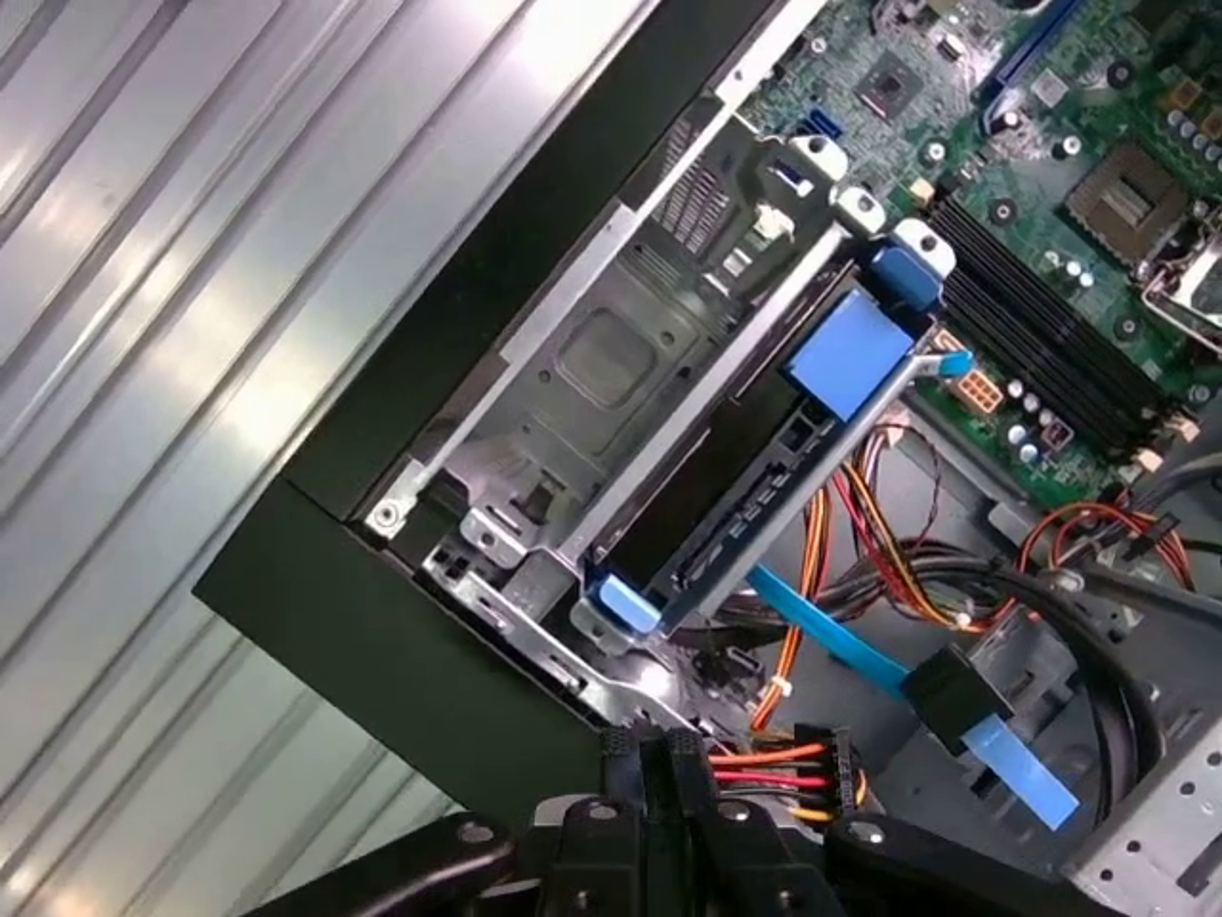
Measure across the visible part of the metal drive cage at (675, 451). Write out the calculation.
Physical size ≈ 13.8 cm
Endpoints: (518, 649), (875, 199)
Size in pixels = √((875 − 518)² + (649 − 199)²) = 574 px
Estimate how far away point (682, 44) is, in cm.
16.3
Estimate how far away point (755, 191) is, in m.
0.21
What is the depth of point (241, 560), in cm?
17.2
